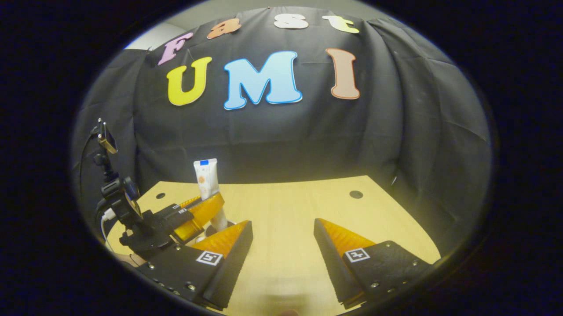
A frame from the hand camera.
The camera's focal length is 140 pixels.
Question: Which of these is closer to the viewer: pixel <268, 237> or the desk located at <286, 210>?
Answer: pixel <268, 237>

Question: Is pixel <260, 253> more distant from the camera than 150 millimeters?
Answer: Yep

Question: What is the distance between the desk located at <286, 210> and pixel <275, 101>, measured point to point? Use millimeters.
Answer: 505

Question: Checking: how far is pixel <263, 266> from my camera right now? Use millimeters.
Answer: 229

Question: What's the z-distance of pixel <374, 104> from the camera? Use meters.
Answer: 0.534

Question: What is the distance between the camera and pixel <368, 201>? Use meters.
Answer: 0.426

